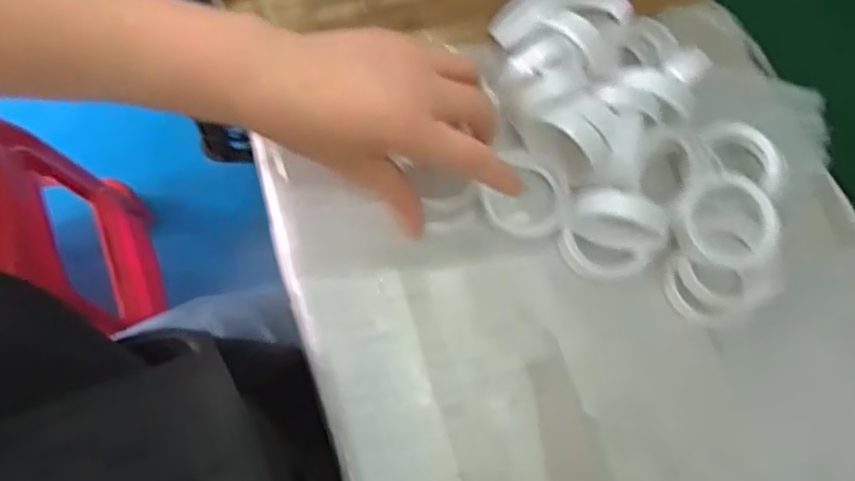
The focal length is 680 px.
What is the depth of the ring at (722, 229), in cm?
38.0
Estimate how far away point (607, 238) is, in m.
0.36
